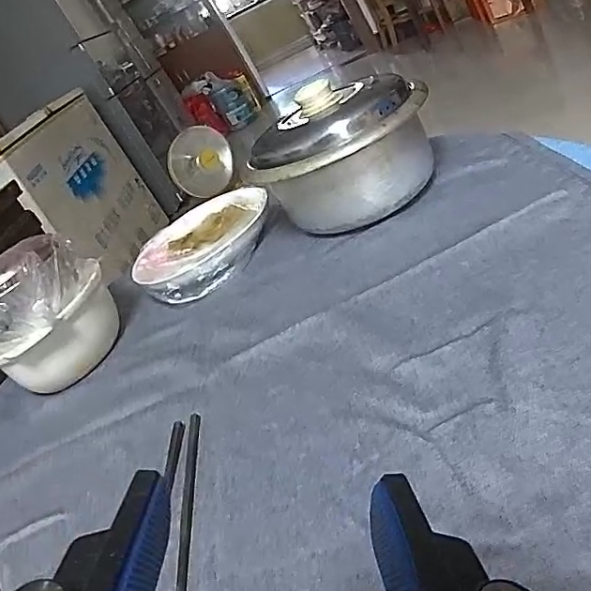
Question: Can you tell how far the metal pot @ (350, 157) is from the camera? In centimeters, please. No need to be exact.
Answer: 52 cm.

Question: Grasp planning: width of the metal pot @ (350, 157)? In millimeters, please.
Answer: 192 mm.

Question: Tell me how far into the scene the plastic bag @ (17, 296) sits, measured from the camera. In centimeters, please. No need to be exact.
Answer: 59 cm.

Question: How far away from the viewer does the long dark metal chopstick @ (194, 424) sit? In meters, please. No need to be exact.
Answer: 0.46 m.

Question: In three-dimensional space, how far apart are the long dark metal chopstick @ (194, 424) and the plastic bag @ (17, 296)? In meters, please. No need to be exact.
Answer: 0.27 m.

